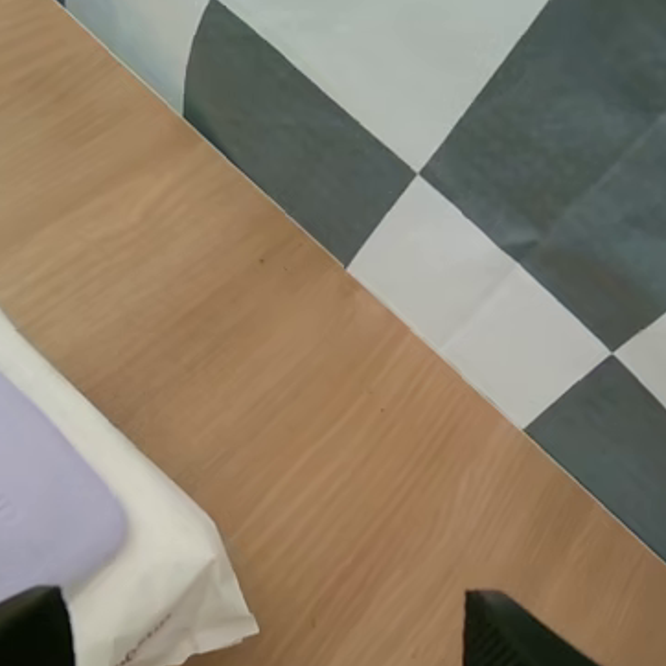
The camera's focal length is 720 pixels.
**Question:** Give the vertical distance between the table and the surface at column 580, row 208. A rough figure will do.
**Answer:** 124 mm

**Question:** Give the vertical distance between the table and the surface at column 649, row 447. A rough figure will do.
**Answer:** 54 mm

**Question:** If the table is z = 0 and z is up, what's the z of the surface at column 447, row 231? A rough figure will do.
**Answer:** 62 mm

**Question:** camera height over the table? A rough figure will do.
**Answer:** 335 mm

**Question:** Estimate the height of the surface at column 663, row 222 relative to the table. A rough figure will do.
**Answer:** 149 mm

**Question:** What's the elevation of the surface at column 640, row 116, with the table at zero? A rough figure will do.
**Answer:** 175 mm

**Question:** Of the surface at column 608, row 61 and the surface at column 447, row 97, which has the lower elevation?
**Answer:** the surface at column 447, row 97

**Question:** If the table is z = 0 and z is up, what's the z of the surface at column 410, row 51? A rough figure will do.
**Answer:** 123 mm

